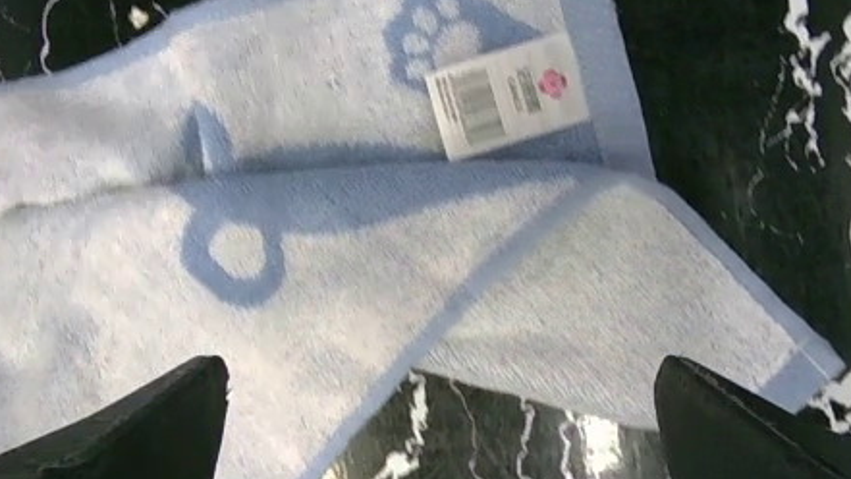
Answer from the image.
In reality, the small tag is 0.030 m wide.
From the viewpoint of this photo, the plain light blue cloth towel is 0.255 m away.
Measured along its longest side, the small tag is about 0.050 m.
